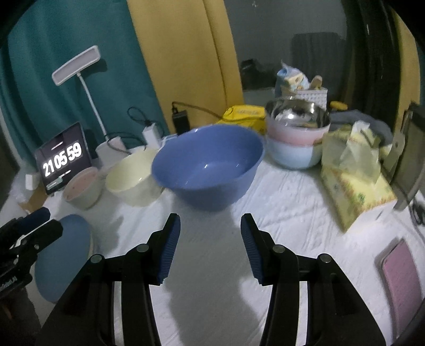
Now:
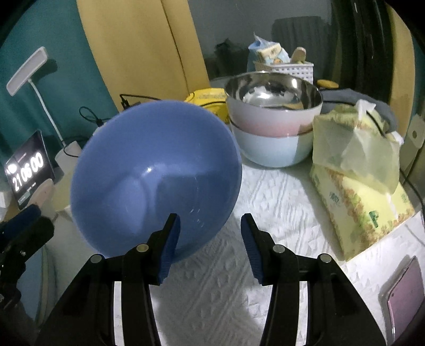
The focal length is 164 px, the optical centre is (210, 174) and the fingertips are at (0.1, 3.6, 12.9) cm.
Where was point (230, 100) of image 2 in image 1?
[267, 118]
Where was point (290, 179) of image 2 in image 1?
[306, 177]
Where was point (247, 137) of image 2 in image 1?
[278, 146]
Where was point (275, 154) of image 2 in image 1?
[296, 159]
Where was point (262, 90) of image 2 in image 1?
[289, 112]
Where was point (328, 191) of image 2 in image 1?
[332, 184]
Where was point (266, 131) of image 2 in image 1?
[291, 143]
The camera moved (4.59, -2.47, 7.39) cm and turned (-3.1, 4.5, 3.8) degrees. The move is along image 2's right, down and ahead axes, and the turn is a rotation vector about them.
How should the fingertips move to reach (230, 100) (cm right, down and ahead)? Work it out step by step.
In image 1: (267, 118)
Lens distortion: too large to triangulate
Depth ≈ 15.6 cm
Right of the camera ≈ 2.1 cm
Down from the camera ≈ -7.6 cm
Offset = (right, down, depth) - fingertips = (2.1, -7.6, 15.6) - (0.1, 3.6, 12.9) = (2.0, -11.2, 2.7) cm
If I closed now, would that point be between the fingertips? no
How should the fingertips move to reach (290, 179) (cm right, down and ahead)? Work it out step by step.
In image 1: (306, 177)
Lens distortion: large, but it mostly cancels out here
Without the rotation = (306, 177) rotated by (3.1, -4.5, -3.8) degrees = (289, 162)
Parallax in y = 162 - 179 = -17 px
Pixels from centre = 162 - 174 = -12 px
Depth = (focal length × move down - pixels from centre × move ahead) / parallax = (164 × (-2.47) - (-12) × 7.39) / (-17) = (-405.08 - (-88.68)) / (-17) = -316.4 / (-17) = 18.6 cm
Right of the camera ≈ 9.9 cm
Down from the camera ≈ 0.7 cm
Offset = (right, down, depth) - fingertips = (9.9, 0.7, 18.6) - (0.1, 3.6, 12.9) = (9.8, -2.9, 5.7) cm
If I closed now, would that point be between the fingertips? no
